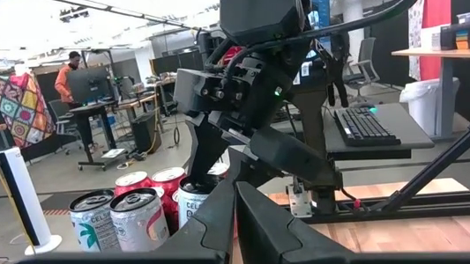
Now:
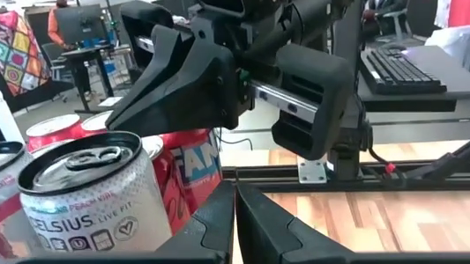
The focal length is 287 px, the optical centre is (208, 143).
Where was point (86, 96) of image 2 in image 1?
[90, 148]
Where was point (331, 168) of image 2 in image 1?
[315, 205]
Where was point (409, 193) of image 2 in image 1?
[373, 222]
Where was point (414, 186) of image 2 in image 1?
[376, 216]
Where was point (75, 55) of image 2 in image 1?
[82, 111]
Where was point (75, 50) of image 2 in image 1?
[82, 106]
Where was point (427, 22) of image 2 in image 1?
[402, 75]
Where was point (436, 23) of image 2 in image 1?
[410, 75]
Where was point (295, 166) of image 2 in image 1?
[288, 205]
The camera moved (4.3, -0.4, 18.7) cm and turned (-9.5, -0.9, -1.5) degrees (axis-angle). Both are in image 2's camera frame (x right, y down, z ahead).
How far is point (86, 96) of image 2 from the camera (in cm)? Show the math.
Match in image 1: (90, 148)
Lens distortion: small
With the camera's turn undone = (90, 148) rotated by (9.5, 0.9, 1.5) degrees = (94, 97)
Shift in x = 94 − 86 = 8 px, too small to triangulate
Depth ≈ 424.6 cm
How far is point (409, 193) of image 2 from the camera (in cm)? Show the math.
Match in image 1: (373, 222)
Lens distortion: small
With the camera's turn undone = (373, 222) rotated by (9.5, 0.9, 1.5) degrees = (372, 177)
Shift in x = 372 − 409 = -37 px
Pixels from centre = 372 − 208 = 164 px
Depth = (focal length × move right − pixels from centre × move ahead) / shift = (287 × 4.3 − 164 × 18.7) / (-37) = (1234.1 − 3066.8) / (-37) = -1832.7 / (-37) = 49.5 cm
